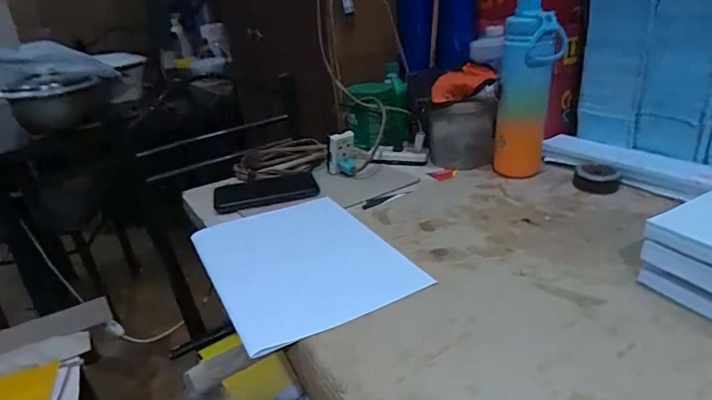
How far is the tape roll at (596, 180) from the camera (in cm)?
68.6
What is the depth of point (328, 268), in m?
0.570
